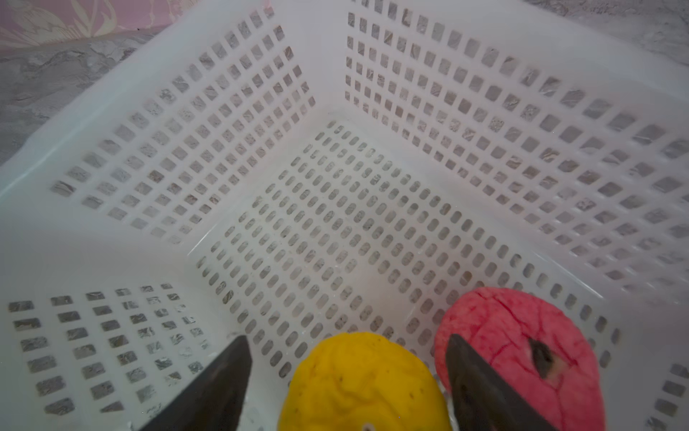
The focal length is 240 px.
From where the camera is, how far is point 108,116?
0.434 ft

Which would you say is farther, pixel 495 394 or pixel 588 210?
pixel 588 210

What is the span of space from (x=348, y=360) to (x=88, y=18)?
52.7 cm

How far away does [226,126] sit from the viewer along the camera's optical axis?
18.1 cm

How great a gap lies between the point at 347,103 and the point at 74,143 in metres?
0.181

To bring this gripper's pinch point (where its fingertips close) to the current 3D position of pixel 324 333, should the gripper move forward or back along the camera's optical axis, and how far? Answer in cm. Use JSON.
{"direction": "forward", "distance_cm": 8.1}

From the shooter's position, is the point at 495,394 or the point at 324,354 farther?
the point at 324,354

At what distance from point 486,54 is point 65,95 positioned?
0.454 meters

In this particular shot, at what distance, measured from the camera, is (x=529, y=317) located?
0.109 m

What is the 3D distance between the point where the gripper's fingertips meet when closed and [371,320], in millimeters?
86

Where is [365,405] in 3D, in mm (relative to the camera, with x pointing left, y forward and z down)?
(-6, 78, 59)

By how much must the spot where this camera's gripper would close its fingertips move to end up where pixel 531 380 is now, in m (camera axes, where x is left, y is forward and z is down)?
(-0.077, 0.005, 0.015)

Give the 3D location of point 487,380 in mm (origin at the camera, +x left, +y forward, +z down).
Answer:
(-40, 69, 46)

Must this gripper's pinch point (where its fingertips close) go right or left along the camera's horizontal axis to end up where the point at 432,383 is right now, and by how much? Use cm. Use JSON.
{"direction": "right", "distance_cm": 3.1}

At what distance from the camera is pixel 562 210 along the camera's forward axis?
0.481 ft

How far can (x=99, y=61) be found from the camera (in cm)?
30.9

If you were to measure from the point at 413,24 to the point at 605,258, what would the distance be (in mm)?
175

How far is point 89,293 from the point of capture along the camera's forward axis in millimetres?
136

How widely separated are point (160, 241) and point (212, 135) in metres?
0.085

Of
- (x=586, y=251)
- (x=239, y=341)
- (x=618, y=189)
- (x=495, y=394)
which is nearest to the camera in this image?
(x=495, y=394)

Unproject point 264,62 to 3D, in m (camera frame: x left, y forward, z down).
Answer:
(0.059, 0.174, -0.099)

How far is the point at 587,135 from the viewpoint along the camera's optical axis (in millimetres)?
117

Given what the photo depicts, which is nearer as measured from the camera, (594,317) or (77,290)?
(77,290)

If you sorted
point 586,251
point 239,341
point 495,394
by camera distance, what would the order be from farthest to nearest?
point 586,251 > point 239,341 > point 495,394

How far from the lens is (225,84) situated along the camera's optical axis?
17.0 cm

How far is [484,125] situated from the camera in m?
0.148

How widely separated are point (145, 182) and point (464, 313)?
0.210m
